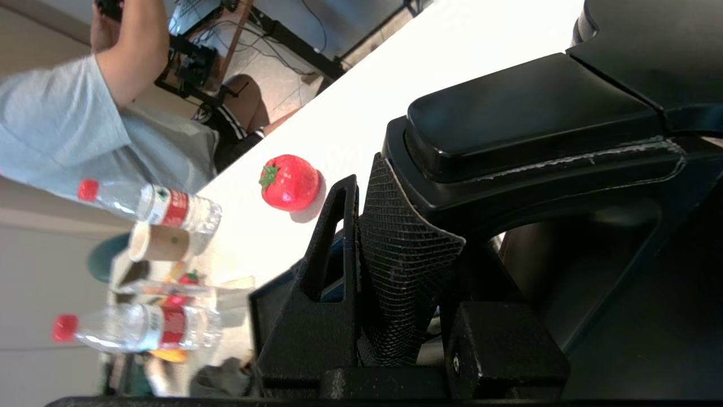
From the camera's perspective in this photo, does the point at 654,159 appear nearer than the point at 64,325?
Yes

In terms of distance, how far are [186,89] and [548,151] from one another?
3.922 feet

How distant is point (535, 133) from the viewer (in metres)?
0.078

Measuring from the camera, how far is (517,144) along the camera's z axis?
0.078 meters

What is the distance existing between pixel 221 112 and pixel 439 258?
124.7 cm

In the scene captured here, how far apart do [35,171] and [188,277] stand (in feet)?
1.543

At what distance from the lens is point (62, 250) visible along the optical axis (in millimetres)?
1758

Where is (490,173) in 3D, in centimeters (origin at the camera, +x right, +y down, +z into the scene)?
(2.9, -0.8, 8.1)

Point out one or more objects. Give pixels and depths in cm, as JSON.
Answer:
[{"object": "red toy fruit", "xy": [289, 181], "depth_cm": 45.9}]

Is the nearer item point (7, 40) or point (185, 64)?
point (185, 64)

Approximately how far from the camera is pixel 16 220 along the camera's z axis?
167.9 cm

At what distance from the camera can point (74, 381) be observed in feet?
5.248

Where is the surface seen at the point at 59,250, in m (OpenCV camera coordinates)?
(-1.465, 0.200, 1.744)

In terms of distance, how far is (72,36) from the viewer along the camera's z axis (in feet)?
8.241

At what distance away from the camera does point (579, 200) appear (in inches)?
3.13

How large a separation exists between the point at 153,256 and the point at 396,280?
0.679 m

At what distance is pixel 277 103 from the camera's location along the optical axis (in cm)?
207.6

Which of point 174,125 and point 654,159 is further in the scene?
point 174,125
